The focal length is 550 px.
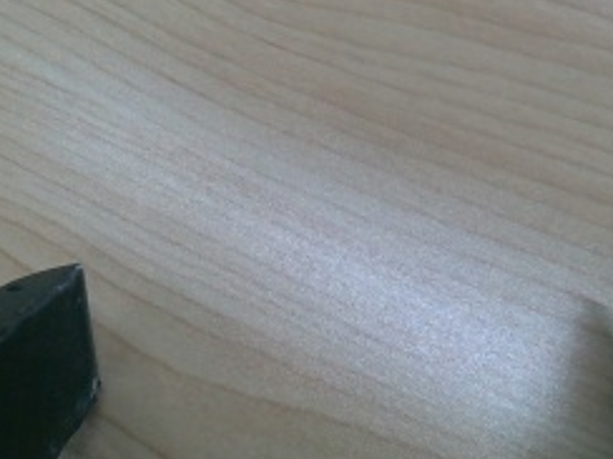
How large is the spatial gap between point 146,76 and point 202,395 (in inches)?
2.72

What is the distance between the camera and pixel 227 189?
0.110 meters

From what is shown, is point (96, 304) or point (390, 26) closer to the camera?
point (96, 304)

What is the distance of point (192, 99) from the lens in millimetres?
118

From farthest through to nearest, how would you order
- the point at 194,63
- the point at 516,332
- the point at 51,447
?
the point at 194,63 > the point at 516,332 > the point at 51,447

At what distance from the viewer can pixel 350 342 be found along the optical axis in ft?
0.323

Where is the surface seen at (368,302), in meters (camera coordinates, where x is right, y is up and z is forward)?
(0.012, -0.014, 0.101)

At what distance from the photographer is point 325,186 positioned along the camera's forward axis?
0.110 m

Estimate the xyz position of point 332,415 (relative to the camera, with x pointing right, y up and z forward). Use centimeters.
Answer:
(0.5, -3.2, 9.4)

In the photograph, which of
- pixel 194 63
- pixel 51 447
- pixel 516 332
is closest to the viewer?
pixel 51 447

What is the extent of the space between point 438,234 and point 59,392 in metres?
0.071

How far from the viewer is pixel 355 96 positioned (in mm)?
118

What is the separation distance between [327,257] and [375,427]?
0.106ft

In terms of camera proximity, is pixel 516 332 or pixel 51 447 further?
pixel 516 332

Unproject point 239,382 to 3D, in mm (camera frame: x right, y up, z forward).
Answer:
(-12, -27, 96)

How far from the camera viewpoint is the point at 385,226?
0.349 feet

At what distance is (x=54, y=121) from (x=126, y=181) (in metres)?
0.022

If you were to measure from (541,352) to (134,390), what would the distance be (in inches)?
2.89

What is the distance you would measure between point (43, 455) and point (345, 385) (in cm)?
4.9

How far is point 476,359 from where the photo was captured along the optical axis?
0.097 metres

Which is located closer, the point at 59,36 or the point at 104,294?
the point at 104,294

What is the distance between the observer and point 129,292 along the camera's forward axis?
0.102 m

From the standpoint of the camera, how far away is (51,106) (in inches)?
4.62
